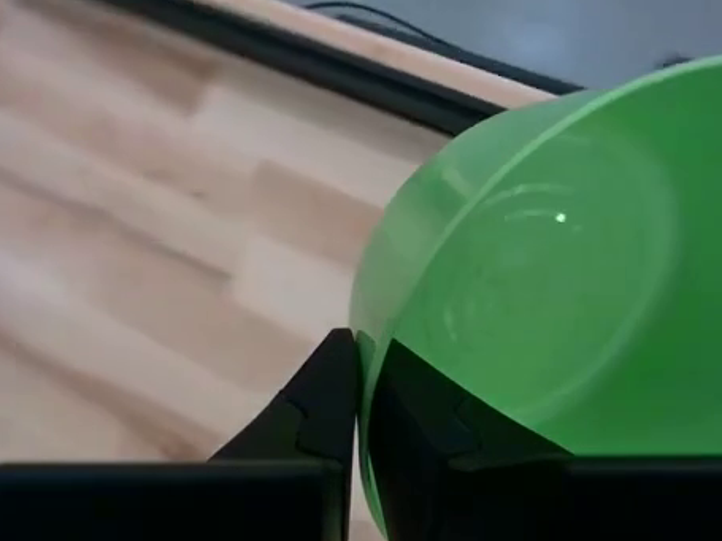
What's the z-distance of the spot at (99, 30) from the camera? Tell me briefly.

339 mm or so.

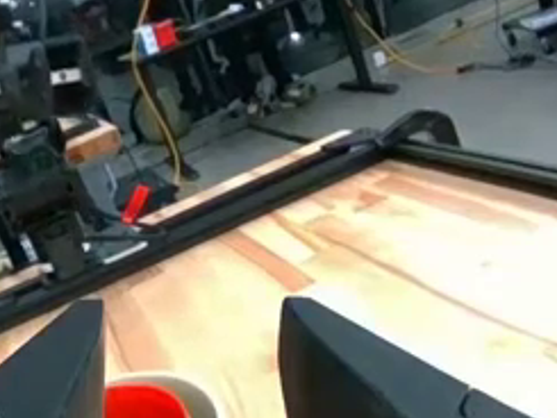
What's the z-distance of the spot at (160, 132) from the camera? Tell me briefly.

4233 mm or so.

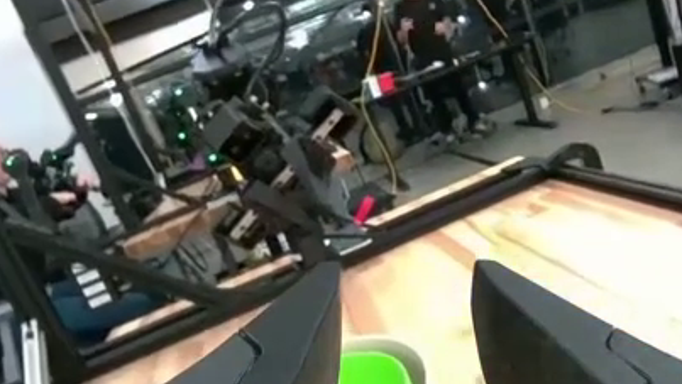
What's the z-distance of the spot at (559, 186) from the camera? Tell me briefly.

760 mm or so.

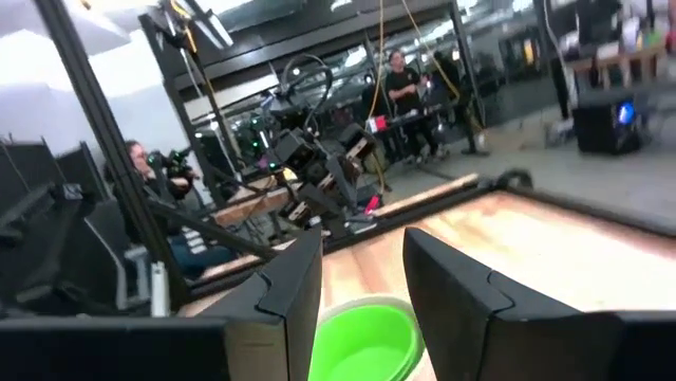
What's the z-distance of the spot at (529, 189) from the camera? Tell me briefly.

675 mm or so.

